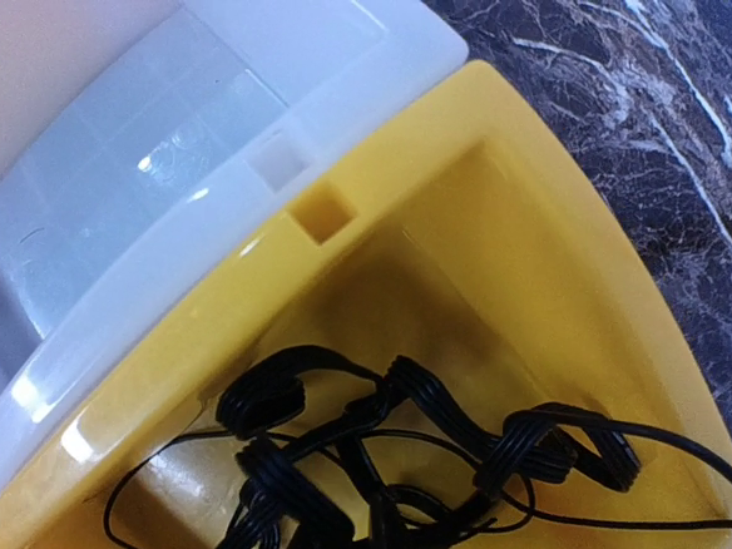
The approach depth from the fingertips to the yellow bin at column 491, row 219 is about 1.0 cm.
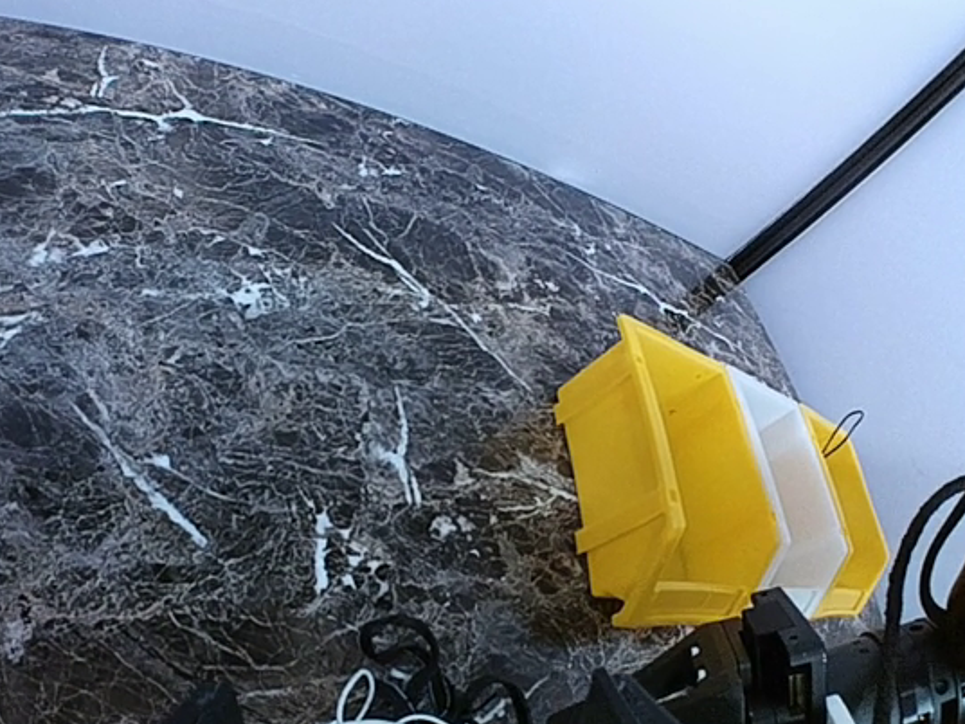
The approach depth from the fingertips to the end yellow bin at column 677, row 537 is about 16.9 cm.
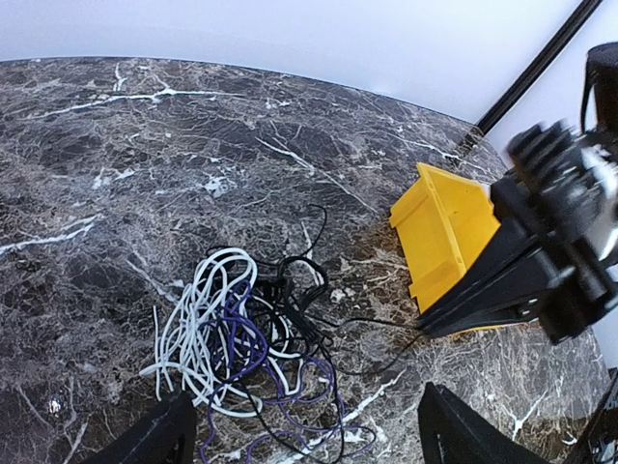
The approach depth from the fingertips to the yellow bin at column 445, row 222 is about 22.0 cm.
